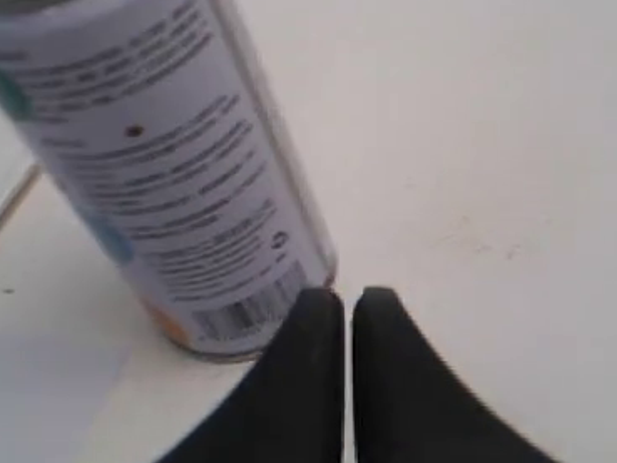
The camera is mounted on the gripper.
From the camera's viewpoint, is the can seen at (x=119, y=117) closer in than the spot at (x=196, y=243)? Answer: yes
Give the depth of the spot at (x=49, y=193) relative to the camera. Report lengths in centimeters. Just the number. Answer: 31.2
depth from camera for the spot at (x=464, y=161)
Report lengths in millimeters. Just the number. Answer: 276
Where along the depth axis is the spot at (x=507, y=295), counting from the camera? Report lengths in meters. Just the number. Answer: 0.239
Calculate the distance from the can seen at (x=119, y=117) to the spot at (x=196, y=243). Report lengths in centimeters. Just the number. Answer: 4.3
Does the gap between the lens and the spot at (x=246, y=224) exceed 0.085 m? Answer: yes
